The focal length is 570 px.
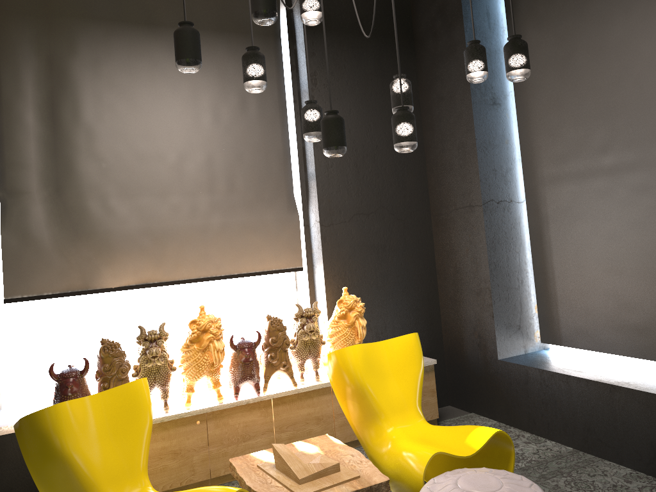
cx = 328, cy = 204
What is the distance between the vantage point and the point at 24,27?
3.98m

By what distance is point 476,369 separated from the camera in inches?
183

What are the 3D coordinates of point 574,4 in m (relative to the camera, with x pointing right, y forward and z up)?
(1.79, 4.12, 1.46)

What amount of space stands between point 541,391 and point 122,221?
3246mm

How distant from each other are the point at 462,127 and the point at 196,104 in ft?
7.06

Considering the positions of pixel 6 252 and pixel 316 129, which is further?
pixel 6 252

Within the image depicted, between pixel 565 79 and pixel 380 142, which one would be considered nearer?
pixel 565 79

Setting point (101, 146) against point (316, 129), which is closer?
point (316, 129)

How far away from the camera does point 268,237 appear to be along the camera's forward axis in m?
4.62

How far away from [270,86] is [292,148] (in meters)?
0.56

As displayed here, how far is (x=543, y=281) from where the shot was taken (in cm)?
451

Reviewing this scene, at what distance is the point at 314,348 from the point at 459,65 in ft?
8.31

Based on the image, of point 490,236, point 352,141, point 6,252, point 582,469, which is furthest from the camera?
point 352,141

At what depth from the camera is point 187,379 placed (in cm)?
366

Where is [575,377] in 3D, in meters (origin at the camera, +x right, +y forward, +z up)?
(1.64, 3.75, -1.14)

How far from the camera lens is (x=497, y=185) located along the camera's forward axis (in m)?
4.56

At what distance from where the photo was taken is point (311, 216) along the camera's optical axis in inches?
187

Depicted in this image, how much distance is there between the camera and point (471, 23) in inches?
181

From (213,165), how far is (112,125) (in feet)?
2.60

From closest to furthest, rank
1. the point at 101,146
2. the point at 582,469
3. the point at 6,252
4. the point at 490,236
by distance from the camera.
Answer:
the point at 582,469 < the point at 6,252 < the point at 101,146 < the point at 490,236

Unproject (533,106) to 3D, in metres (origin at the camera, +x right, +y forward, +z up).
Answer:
(1.64, 4.52, 0.79)

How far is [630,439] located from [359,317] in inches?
72.5

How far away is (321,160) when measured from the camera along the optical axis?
4.66m
